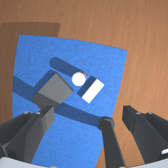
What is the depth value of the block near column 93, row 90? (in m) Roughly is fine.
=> Somewhere near 0.54 meters.
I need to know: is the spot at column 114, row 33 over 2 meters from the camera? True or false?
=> false
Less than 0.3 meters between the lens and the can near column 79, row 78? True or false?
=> false
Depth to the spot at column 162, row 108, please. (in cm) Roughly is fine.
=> Around 142 centimeters.
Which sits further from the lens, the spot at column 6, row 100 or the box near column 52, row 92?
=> The spot at column 6, row 100 is further.
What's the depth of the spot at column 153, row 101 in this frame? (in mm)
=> The depth is 1416 millimeters.
